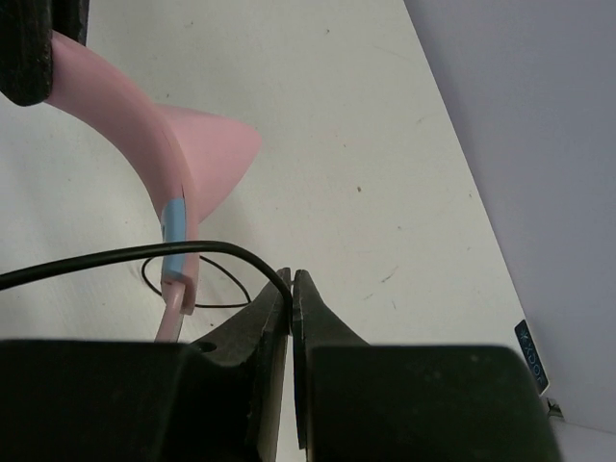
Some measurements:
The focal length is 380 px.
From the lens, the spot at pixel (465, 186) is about 55.3 cm away.
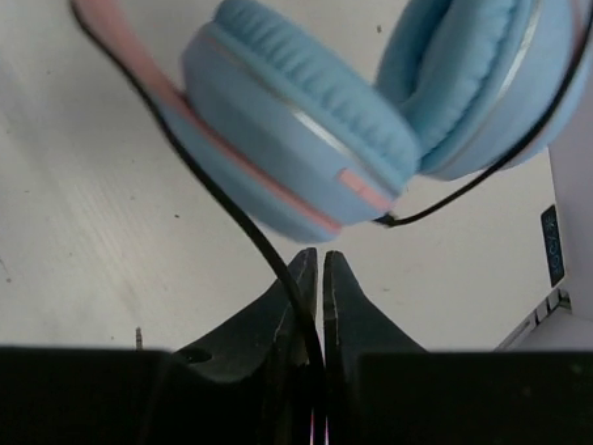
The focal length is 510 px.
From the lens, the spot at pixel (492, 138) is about 16.3 cm away.
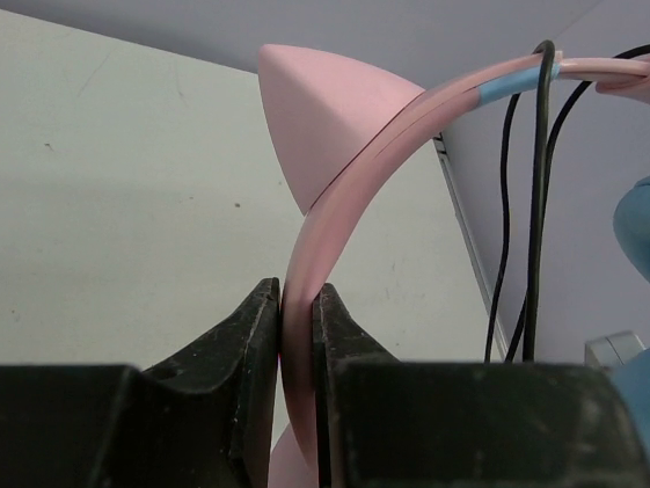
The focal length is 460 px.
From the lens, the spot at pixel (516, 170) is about 75.3 cm away.
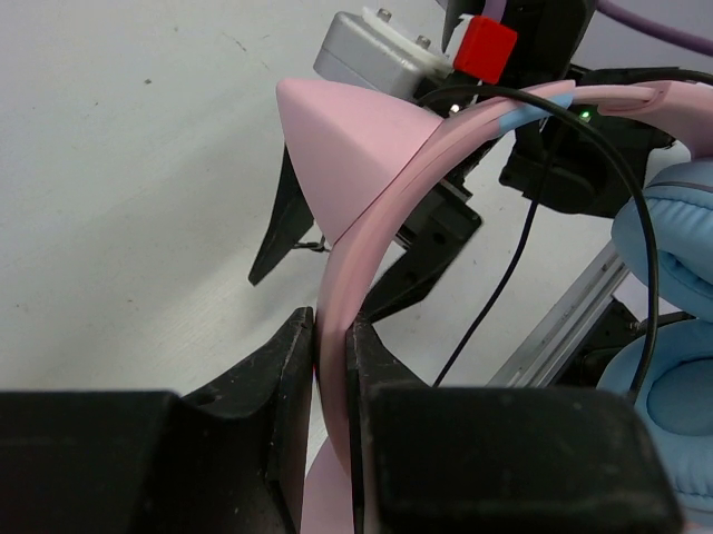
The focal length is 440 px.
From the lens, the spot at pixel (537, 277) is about 52.9 cm away.
